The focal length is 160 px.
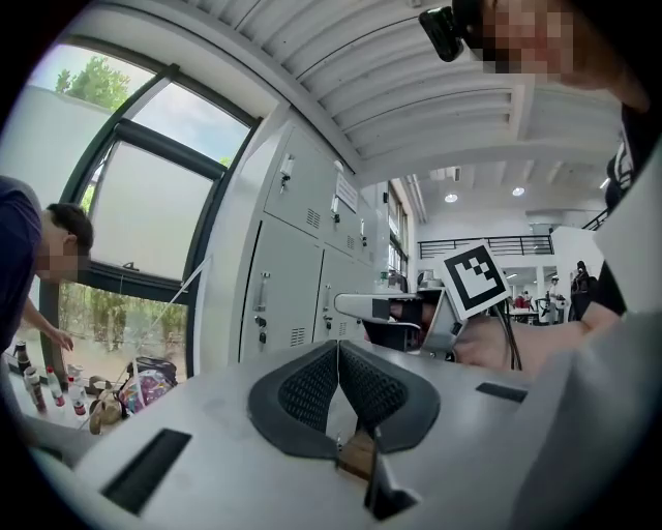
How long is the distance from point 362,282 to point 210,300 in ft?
2.531

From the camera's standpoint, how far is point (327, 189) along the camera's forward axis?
0.678 m

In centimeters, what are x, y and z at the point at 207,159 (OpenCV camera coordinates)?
(-84.6, -70.5, 76.8)

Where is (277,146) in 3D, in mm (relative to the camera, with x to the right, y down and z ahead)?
(-195, -417, 460)

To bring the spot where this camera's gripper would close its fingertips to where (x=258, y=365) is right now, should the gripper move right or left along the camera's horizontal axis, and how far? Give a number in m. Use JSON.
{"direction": "left", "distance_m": 0.047}

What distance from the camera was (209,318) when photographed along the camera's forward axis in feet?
1.601

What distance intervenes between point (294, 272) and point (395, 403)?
0.487m

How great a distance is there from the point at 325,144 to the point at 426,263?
609.3 centimetres

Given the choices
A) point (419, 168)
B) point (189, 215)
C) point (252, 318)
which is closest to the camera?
point (252, 318)

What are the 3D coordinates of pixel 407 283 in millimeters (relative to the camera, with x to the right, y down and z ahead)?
(1348, 345, 2669)

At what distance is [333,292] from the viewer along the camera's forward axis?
68.5 centimetres

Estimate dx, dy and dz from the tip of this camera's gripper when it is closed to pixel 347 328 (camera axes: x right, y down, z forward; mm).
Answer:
(65, 275, 649)

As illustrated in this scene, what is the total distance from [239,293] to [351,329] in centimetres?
60.8

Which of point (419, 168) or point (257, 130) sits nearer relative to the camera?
point (257, 130)

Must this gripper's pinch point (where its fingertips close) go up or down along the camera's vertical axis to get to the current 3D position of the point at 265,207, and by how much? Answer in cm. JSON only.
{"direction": "up", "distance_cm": 22.5}

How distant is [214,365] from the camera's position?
15.21 inches

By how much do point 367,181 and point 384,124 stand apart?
2.391ft

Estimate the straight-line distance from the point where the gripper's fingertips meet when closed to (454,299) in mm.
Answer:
103

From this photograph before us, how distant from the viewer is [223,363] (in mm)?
334

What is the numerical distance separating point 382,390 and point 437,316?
3.55 inches

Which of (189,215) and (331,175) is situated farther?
(189,215)

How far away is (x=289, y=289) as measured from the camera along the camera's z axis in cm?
49.3

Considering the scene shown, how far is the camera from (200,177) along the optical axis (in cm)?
80.3

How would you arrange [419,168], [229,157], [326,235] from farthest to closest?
[419,168], [229,157], [326,235]

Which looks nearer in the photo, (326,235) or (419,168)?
(326,235)

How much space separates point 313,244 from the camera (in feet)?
1.967

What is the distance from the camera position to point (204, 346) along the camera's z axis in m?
0.497
